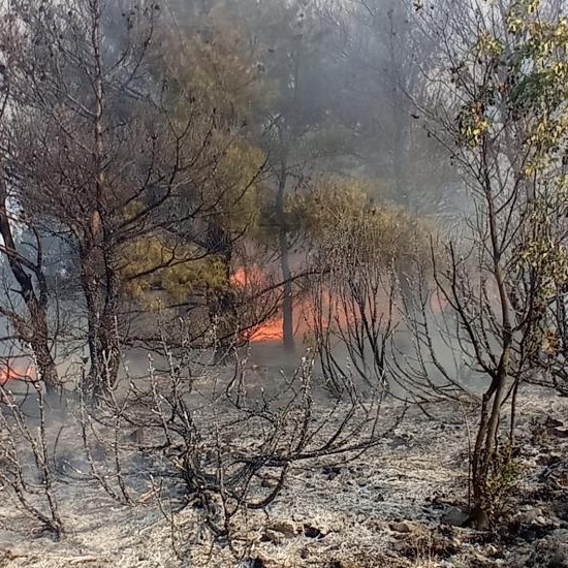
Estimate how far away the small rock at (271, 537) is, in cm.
485.9
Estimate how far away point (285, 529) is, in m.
4.98
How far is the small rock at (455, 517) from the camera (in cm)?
501.6
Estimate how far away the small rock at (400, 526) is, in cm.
488.1
